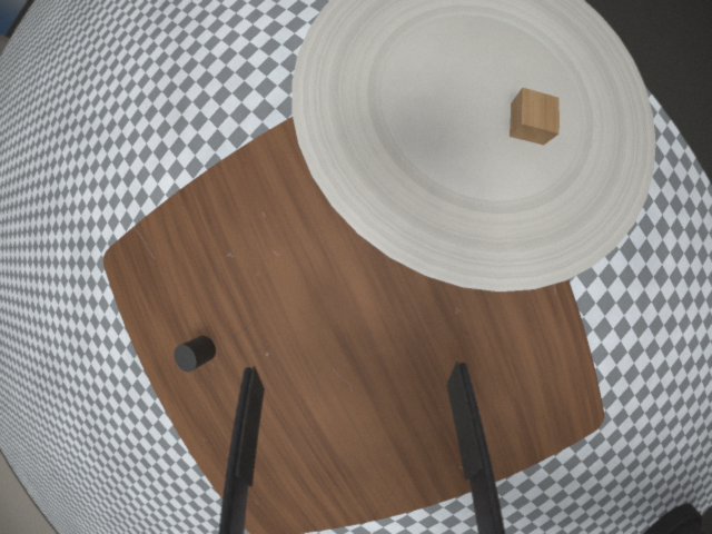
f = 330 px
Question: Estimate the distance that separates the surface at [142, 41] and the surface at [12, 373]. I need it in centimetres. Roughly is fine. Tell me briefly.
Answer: My estimate is 44 centimeters.

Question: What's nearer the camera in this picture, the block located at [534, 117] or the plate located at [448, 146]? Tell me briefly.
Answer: The block sits closer.

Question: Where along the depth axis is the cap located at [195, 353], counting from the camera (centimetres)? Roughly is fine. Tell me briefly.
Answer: About 17 centimeters.

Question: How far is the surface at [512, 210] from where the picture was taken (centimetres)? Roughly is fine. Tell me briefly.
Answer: About 16 centimeters from the camera.

